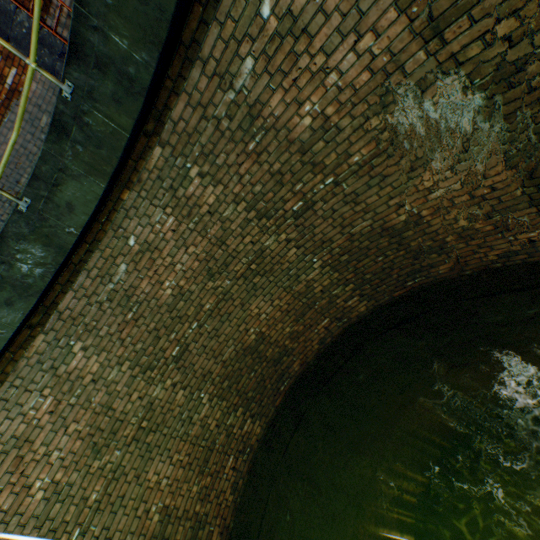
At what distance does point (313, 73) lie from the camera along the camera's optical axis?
2.39 metres

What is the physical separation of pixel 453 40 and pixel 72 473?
6.30m

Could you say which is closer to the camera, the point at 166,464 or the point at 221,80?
the point at 221,80

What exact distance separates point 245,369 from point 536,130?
4.81 metres

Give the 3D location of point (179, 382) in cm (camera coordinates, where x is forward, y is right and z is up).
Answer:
(459, -154, -191)

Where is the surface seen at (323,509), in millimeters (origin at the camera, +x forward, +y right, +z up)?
(5707, 1132, -5056)

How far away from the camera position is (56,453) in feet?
12.3

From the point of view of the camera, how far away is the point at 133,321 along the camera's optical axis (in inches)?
165

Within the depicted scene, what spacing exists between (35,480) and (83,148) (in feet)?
14.0

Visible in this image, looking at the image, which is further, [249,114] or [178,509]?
[178,509]

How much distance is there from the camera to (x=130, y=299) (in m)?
4.11

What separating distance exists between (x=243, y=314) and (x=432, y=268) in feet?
9.84

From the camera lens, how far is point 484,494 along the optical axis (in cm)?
664

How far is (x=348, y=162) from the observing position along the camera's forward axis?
2.96 m

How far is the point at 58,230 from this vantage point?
130 inches

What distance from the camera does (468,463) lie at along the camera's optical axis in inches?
275

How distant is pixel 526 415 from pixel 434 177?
7.25 meters

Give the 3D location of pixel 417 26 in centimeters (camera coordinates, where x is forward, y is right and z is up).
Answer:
(189, 103, 170)

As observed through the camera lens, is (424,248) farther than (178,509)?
No

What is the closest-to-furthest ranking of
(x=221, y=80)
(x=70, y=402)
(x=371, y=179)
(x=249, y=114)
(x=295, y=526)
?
(x=221, y=80), (x=249, y=114), (x=371, y=179), (x=70, y=402), (x=295, y=526)

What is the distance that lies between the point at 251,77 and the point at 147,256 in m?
2.70

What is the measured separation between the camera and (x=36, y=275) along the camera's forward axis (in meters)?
3.40

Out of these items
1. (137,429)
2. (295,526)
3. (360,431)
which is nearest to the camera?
(137,429)
